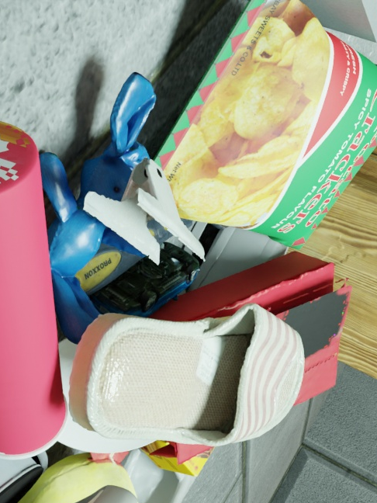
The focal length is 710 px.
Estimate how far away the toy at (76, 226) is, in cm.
48.5
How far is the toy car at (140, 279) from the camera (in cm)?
61.6
